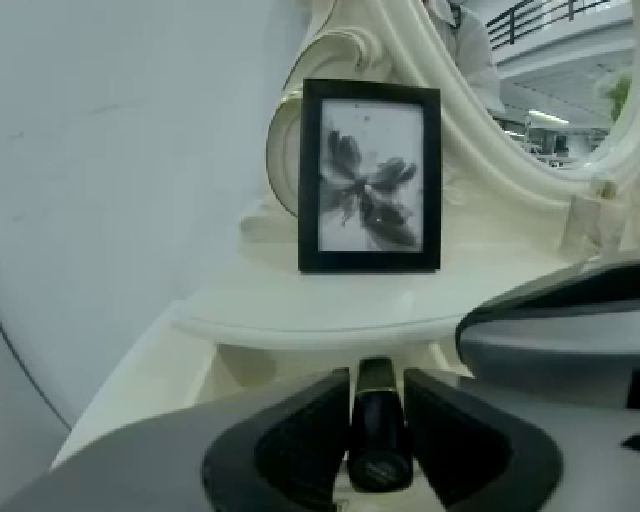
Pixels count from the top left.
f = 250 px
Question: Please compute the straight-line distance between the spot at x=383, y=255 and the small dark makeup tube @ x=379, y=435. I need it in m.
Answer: A string stretched from the spot at x=383, y=255 to the small dark makeup tube @ x=379, y=435 would measure 0.133 meters.

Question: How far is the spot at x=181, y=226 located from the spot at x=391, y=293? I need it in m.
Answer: Measured in 3D, the distance from the spot at x=181, y=226 to the spot at x=391, y=293 is 0.267 meters.

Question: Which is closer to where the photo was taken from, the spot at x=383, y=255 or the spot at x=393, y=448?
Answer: From the camera's viewpoint, the closer of the spot at x=383, y=255 and the spot at x=393, y=448 is the spot at x=393, y=448.

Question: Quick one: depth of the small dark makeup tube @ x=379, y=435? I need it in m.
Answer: The depth of the small dark makeup tube @ x=379, y=435 is 0.087 meters.

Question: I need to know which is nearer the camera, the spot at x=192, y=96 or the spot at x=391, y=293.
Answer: For the spot at x=192, y=96 versus the spot at x=391, y=293, closer to the camera is the spot at x=391, y=293.

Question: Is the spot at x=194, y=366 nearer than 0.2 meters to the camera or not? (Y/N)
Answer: Y.

